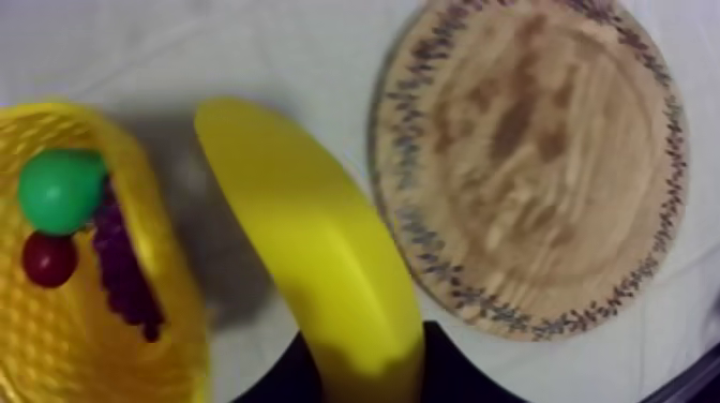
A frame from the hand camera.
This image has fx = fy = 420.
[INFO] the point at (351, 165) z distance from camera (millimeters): 315
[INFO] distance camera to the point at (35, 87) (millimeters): 286
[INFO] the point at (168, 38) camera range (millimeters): 291
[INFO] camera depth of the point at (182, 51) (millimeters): 294
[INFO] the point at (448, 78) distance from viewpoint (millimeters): 305
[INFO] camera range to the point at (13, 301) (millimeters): 234
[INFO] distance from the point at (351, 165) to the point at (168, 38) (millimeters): 184
